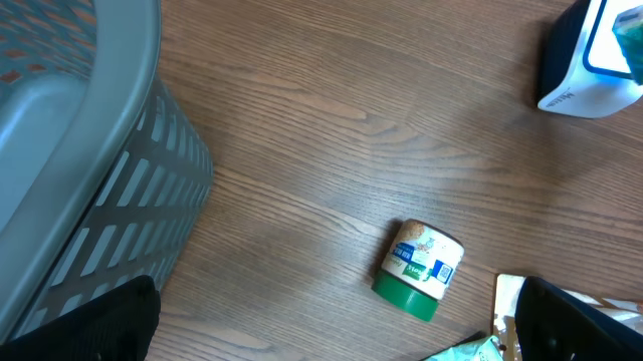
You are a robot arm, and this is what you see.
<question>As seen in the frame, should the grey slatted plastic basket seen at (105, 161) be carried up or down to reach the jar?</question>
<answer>down</answer>
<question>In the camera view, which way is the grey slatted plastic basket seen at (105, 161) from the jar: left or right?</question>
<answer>left</answer>
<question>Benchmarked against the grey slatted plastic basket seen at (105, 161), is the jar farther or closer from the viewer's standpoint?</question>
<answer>farther</answer>
